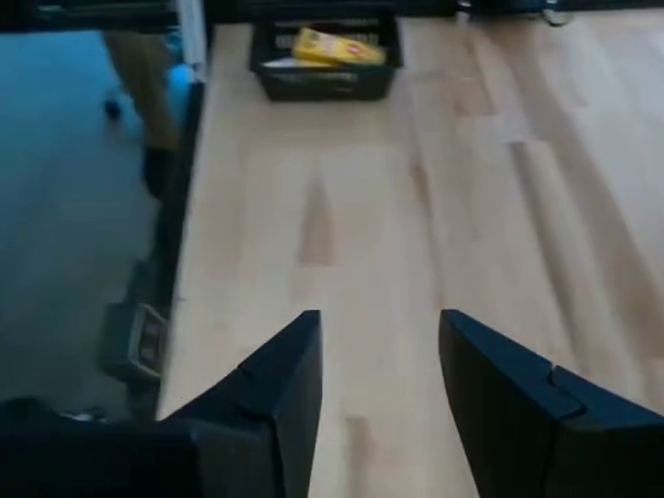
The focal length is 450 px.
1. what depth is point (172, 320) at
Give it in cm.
36.8 centimetres
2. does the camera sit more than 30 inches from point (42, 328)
yes
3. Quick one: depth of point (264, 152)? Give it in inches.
18.0 inches
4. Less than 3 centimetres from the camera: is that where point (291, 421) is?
no
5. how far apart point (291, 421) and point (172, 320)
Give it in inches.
12.8 inches
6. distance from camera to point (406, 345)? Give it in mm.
351 millimetres
